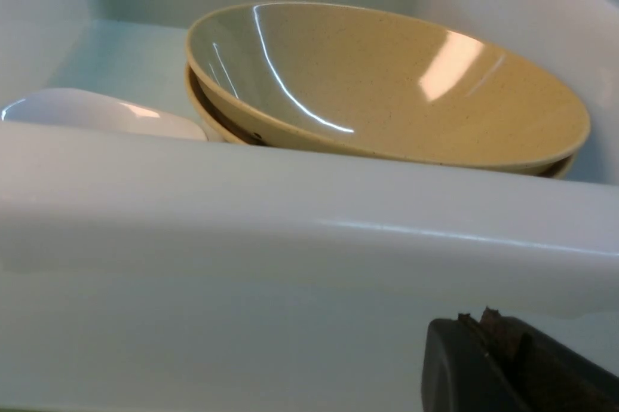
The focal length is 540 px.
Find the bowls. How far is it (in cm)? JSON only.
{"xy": [394, 89], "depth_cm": 40.5}
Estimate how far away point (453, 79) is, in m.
0.38
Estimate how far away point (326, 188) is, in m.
0.14
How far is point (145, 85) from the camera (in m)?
0.48
